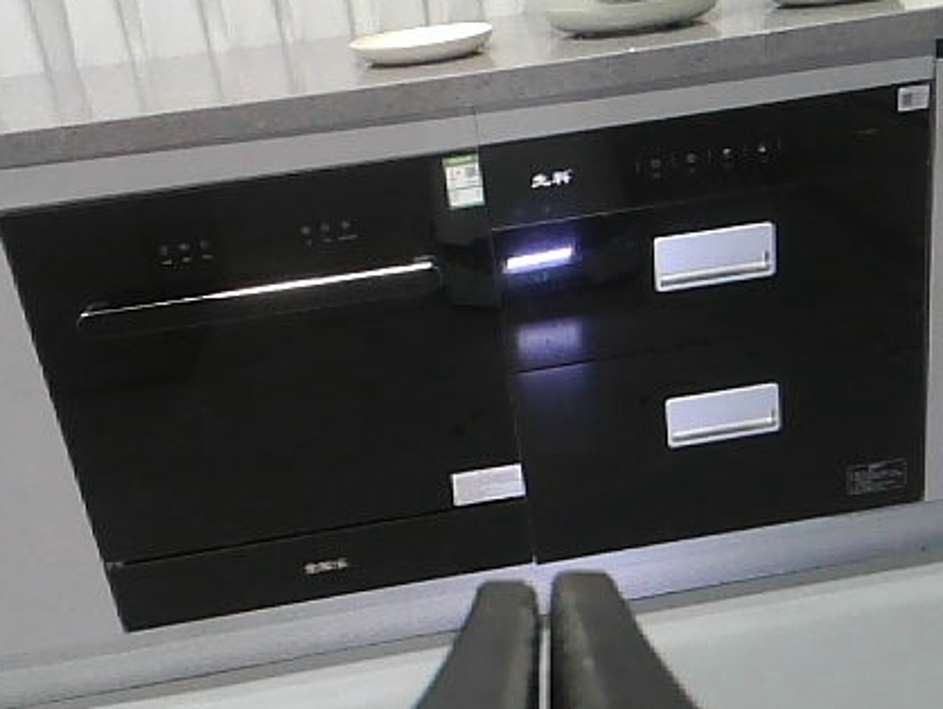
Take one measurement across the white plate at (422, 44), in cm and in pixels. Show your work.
True size ≈ 16.9 cm
Edges: (358, 52), (487, 36)
Apparent size = sqrt((487 - 358)^2 + (52 - 36)^2) = 130 px
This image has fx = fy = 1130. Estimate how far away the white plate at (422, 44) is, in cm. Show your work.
Distance = focal length * true size / apparent size = 1130 * 16.9 / 130 = 146.9 cm
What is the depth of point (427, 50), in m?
1.44
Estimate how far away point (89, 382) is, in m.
1.44
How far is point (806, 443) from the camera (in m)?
1.62
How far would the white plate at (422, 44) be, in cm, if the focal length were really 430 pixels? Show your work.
Distance = focal length * true size / apparent size = 430 * 16.9 / 130 = 55.9 cm
